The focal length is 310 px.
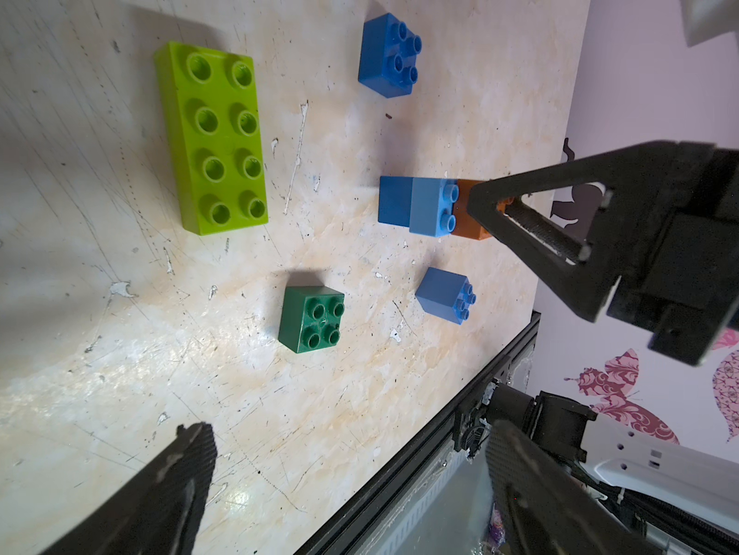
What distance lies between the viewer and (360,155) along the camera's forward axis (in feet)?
0.67

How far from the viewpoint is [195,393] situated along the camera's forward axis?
0.15 meters

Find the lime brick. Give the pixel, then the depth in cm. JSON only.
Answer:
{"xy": [214, 139], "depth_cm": 11.4}

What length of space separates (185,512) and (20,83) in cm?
12.8

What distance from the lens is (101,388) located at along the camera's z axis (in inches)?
4.68

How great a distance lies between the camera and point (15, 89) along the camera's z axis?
0.08 metres

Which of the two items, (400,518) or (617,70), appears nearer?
(400,518)

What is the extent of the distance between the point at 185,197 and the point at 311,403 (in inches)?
6.02

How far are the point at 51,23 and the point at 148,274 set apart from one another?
82 millimetres

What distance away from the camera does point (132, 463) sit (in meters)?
0.13

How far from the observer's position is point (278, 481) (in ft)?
0.69

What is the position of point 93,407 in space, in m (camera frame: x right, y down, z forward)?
(-0.111, 0.049, 0.118)

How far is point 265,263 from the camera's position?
0.17 m

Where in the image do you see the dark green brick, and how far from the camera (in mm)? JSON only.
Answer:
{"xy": [312, 320], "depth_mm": 176}

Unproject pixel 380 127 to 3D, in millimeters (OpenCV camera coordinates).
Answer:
(7, -97, 212)

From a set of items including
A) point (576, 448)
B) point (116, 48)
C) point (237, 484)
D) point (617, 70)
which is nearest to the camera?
point (116, 48)

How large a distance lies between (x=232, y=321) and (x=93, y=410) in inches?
2.47

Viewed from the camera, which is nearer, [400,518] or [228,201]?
[228,201]

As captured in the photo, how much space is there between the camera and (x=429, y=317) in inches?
12.96
